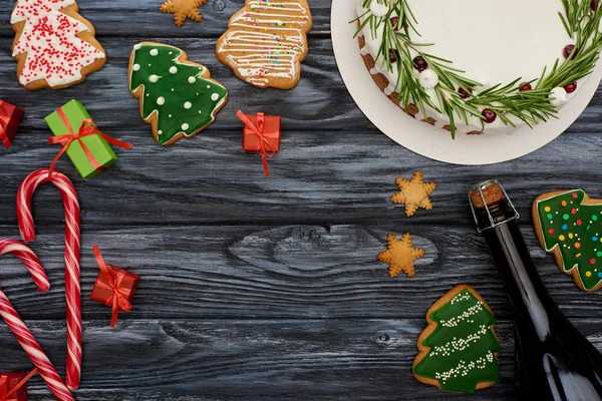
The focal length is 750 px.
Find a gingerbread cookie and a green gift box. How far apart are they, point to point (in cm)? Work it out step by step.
Gingerbread cookie: at (459, 344), depth ≈ 70.3 cm
Green gift box: at (91, 141), depth ≈ 69.3 cm
Gap in the image plane ≈ 39.2 cm
Depth gap = 70.3 − 69.3 = 1.0 cm
Straight-line distance = √(gap in the image plane² + depth gap²) = √(39.2² + 1.0²) = 39.2 cm
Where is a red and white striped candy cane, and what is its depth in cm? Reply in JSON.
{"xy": [69, 257], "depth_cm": 69.5}
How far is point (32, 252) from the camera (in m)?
0.705
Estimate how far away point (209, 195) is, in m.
0.714
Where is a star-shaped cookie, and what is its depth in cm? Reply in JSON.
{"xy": [413, 193], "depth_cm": 70.8}
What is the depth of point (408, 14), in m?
0.639
